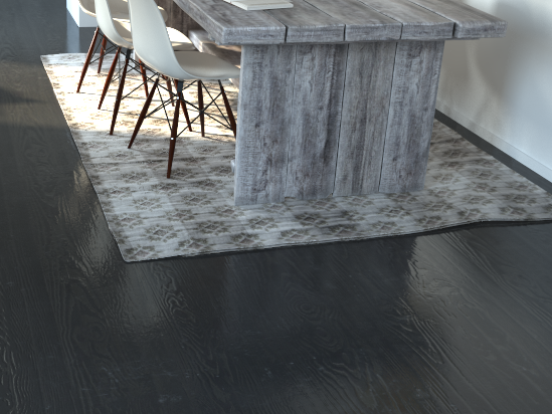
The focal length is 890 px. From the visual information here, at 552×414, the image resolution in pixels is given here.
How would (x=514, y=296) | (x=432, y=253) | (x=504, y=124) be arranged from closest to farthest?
1. (x=514, y=296)
2. (x=432, y=253)
3. (x=504, y=124)

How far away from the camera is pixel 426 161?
3770mm

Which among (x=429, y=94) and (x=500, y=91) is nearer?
(x=429, y=94)

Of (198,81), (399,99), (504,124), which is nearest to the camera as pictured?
(399,99)

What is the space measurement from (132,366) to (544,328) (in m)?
1.31

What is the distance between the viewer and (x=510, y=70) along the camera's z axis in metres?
4.26

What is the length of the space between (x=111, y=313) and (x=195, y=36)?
2626mm

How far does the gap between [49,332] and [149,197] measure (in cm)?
102

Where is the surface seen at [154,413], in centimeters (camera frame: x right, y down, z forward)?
(-32, 54, 235)

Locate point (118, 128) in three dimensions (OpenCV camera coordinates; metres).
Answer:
(-0.76, -0.38, 4.26)

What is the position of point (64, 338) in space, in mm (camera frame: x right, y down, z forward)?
(-624, 387, 2628)

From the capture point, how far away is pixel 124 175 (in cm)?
374

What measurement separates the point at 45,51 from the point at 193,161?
198 cm

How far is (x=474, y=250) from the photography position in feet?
11.0

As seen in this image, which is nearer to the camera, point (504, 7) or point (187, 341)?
point (187, 341)

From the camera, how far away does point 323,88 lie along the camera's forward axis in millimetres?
3459

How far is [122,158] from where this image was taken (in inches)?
155

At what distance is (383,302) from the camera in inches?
116

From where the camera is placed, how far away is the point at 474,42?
4.53m

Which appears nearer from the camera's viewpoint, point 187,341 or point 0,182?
point 187,341

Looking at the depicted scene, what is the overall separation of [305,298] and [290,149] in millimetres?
785

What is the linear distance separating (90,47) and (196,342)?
97.2 inches

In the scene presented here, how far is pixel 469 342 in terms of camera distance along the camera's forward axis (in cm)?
278
